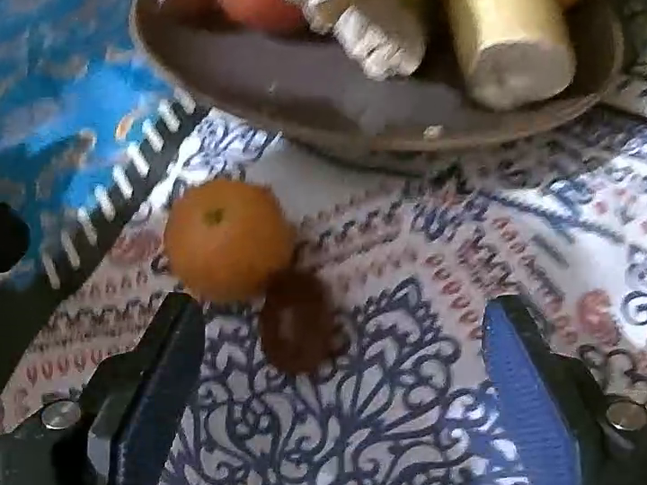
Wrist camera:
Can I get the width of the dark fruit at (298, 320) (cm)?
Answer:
Around 1.9 centimetres
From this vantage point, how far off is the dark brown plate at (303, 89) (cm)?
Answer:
Around 18.7 centimetres
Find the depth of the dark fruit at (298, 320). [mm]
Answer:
Around 136 millimetres
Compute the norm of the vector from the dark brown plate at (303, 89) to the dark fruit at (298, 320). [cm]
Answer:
Around 8.3 centimetres
